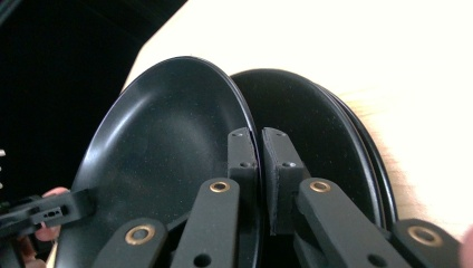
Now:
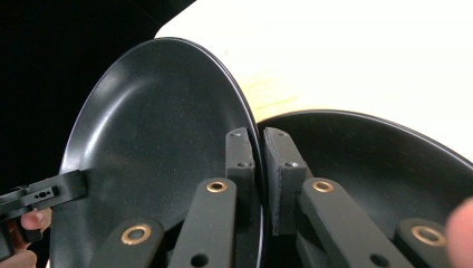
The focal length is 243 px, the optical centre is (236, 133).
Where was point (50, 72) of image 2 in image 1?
[41, 92]
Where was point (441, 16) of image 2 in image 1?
out of view
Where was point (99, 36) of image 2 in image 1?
[86, 57]
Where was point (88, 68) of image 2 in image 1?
[77, 87]
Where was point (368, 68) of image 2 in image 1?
[287, 43]
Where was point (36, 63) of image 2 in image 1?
[27, 85]
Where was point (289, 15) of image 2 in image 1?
[237, 14]
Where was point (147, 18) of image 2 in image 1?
[130, 37]
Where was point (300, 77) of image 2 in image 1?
[242, 61]
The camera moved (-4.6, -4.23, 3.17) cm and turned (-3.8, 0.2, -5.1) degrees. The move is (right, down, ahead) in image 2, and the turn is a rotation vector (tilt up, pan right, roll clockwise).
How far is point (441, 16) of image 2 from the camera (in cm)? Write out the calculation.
Same point in image 1: out of view, so can't triangulate
Depth ≈ 16.1 cm
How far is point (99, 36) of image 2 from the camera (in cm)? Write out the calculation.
Same point in image 1: (86, 57)
Lens distortion: small
Without the rotation = (86, 57) rotated by (3.8, -0.2, 5.1) degrees = (89, 25)
Parallax in y = 25 - 36 = -11 px
Pixels from centre = 25 - 133 = -108 px
Depth = (focal length · move down - pixels from centre · move ahead) / parallax = (243 · (-4.23) - (-108) · 3.17) / (-11) = (-1027.89 - (-342.36)) / (-11) = -685.53 / (-11) = 62.3 cm
